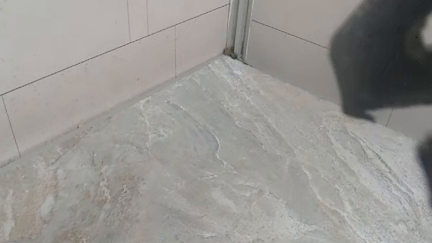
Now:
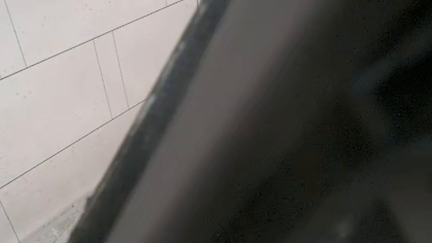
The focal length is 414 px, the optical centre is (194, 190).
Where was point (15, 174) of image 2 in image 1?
[25, 80]
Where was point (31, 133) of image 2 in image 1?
[46, 39]
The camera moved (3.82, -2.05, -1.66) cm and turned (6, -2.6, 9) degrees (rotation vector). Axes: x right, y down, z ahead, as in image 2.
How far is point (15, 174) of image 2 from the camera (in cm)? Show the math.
In image 1: (25, 80)
Lens distortion: small, but non-square pixels can throw off triangulation
Depth ≈ 57.1 cm
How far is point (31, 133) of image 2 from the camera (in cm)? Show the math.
In image 1: (46, 39)
Lens distortion: small, but non-square pixels can throw off triangulation
Depth ≈ 57.4 cm
